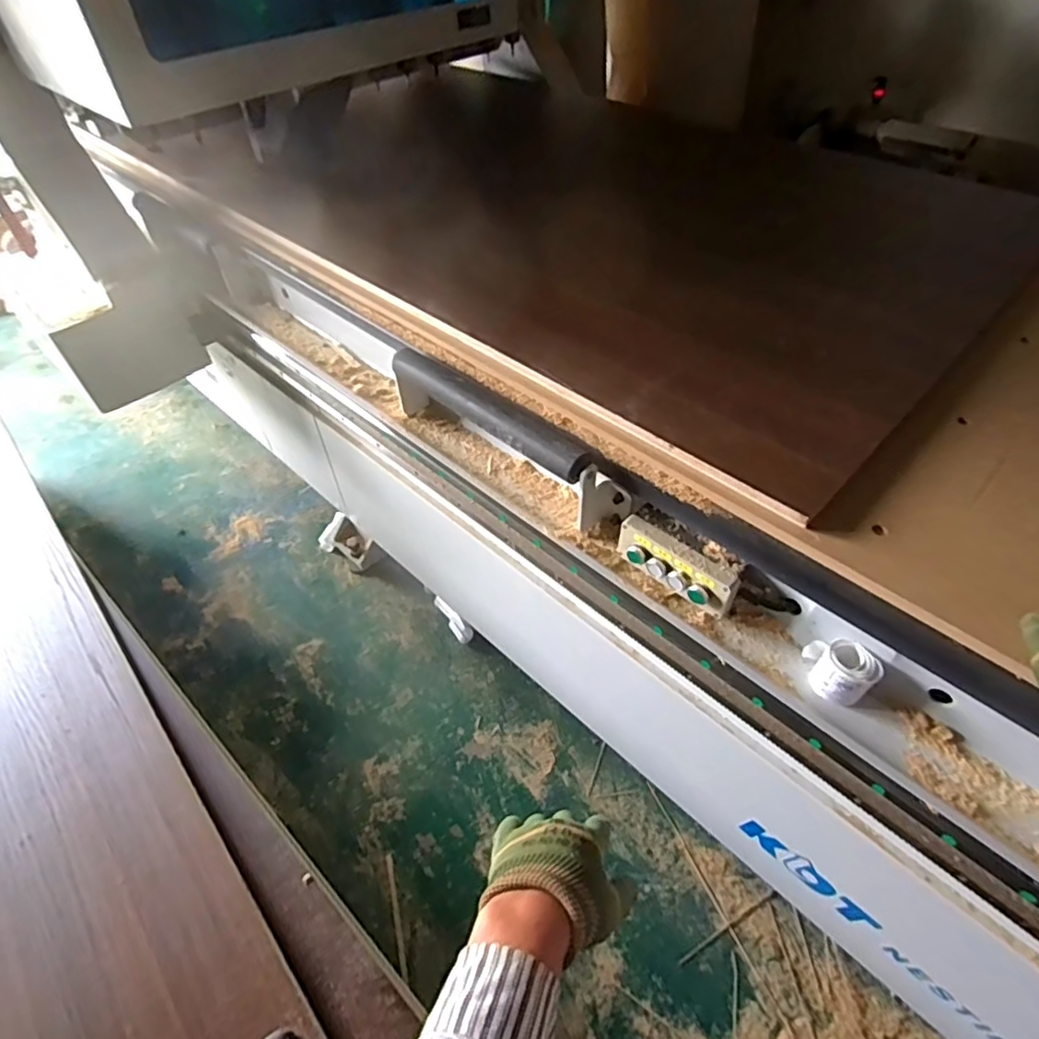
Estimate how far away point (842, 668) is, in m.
0.71
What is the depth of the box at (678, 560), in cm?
82.8
